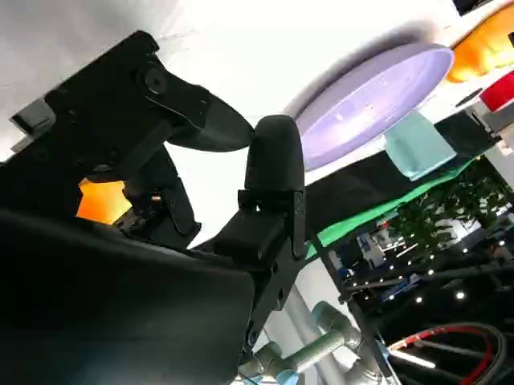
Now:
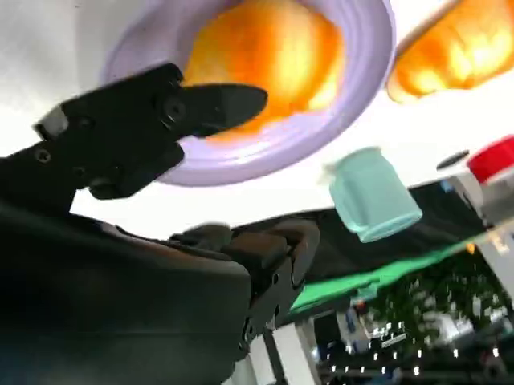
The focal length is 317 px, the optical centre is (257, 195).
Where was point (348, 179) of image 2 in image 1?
[397, 138]
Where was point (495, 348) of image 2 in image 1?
[501, 241]
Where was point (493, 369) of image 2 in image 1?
[501, 258]
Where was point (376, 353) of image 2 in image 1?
[392, 264]
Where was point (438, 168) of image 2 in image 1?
[456, 106]
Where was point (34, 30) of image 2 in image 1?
[263, 116]
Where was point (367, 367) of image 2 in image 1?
[386, 278]
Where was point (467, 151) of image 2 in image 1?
[481, 89]
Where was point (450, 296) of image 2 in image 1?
[458, 202]
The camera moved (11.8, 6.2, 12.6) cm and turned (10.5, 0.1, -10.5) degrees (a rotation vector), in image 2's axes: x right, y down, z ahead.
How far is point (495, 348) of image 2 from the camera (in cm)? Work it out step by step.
In image 1: (501, 241)
Lens distortion: small
Corrected for the turn = (501, 241) rotated by (-10.5, -0.1, 10.5) degrees = (496, 350)
Shift in y = 350 - 348 = 2 px, too small to triangulate
Estimated depth: about 364.5 cm
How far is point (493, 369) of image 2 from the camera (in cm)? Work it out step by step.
In image 1: (501, 258)
Lens distortion: small
Corrected for the turn = (501, 258) rotated by (-10.5, -0.1, 10.5) degrees = (495, 369)
Shift in x = 495 - 493 = 2 px, too small to triangulate
Estimated depth: about 361.8 cm
